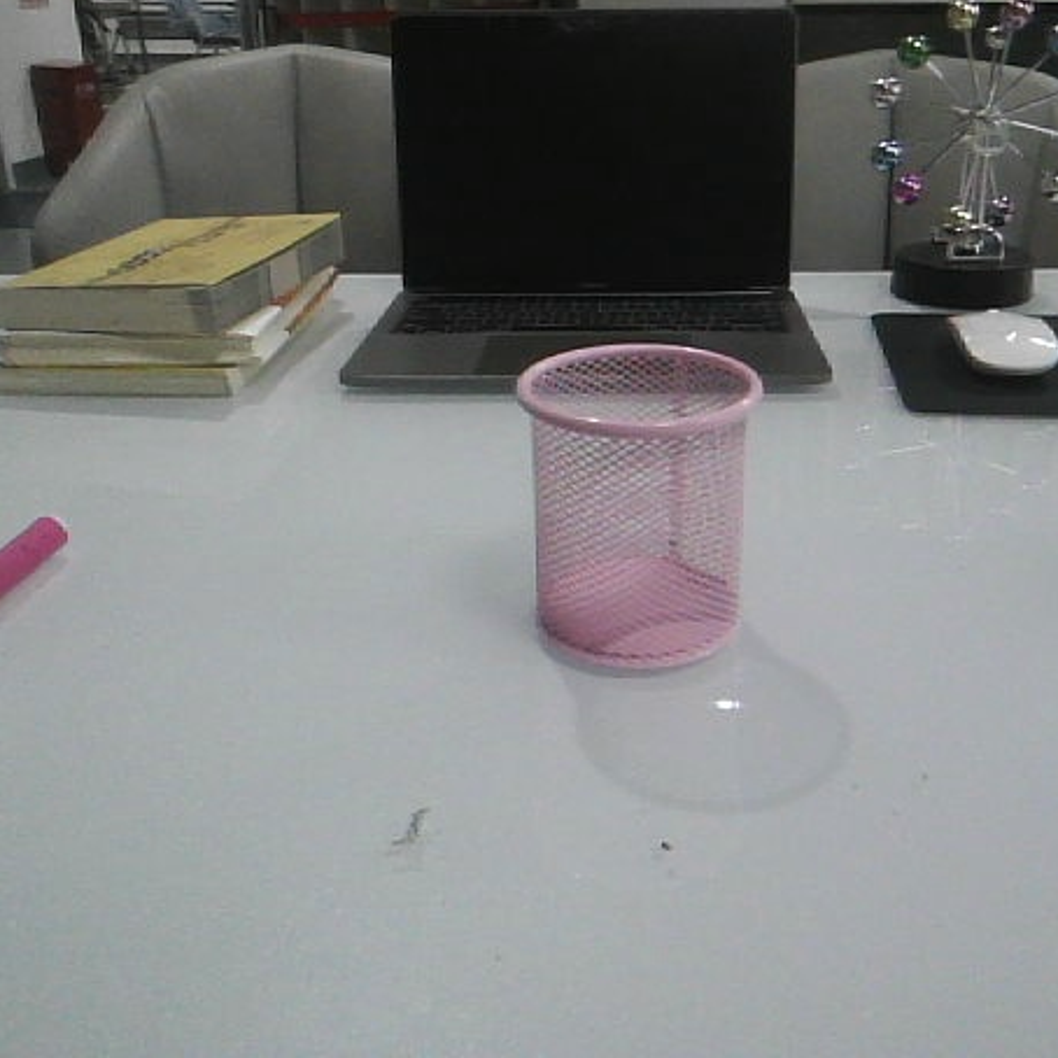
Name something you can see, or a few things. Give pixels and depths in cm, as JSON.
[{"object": "pink highlighter pen", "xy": [50, 534], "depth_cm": 49.7}, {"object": "top yellow book", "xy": [189, 280], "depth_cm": 69.6}, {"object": "pink mesh pen holder", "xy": [642, 450], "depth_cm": 38.5}, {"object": "white computer mouse", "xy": [993, 343], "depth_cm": 70.5}, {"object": "ferris wheel desk toy", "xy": [982, 106], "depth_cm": 85.6}, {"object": "dark grey laptop", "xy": [569, 178], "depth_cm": 86.9}]
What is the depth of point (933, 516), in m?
0.542
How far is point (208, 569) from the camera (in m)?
0.501
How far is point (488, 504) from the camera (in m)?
0.562
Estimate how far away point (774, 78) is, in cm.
85.2
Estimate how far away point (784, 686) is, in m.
0.417
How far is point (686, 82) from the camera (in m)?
0.853
